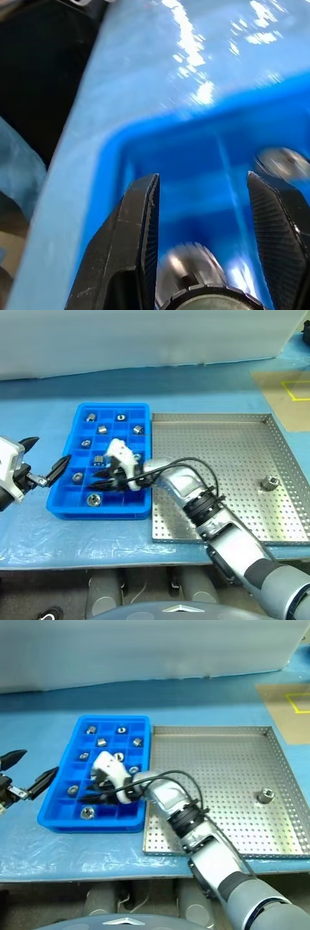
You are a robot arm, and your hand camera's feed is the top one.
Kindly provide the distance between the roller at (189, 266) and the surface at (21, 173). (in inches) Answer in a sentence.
The vector from the roller at (189, 266) to the surface at (21, 173) has a length of 19.8 in.
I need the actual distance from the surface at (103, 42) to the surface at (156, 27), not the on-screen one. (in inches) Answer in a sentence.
Going straight from the surface at (103, 42) to the surface at (156, 27) covers 4.6 in.
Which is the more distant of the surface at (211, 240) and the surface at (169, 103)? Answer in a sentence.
Between the surface at (169, 103) and the surface at (211, 240), the one that lies farther from the camera is the surface at (169, 103).
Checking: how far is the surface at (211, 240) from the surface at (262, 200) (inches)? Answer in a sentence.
The real-world distance between the surface at (211, 240) and the surface at (262, 200) is approximately 3.0 in.
